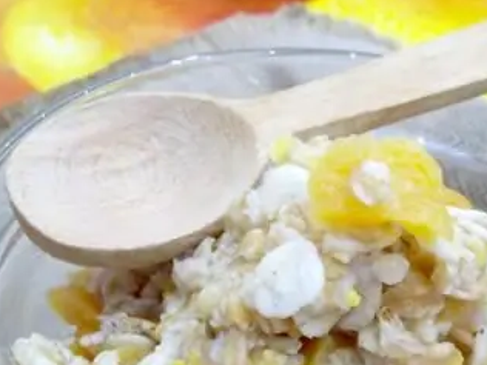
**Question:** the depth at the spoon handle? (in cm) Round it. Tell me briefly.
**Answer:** Roughly 34 centimetres.

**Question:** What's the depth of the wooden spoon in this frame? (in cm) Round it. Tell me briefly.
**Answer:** Depth: 33 centimetres.

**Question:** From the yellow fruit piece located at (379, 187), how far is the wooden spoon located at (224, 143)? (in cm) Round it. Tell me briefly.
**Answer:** Just about 4 centimetres.

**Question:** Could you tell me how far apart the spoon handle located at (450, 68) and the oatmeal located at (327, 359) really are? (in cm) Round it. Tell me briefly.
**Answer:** About 7 centimetres apart.

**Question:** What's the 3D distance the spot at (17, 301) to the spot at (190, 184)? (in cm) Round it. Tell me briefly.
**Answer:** Best guess: 4 centimetres.

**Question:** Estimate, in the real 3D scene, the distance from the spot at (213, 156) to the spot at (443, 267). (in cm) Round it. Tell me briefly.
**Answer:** Straight line: 5 centimetres.

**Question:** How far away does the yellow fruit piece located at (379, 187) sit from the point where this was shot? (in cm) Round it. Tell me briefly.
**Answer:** Approximately 29 centimetres.

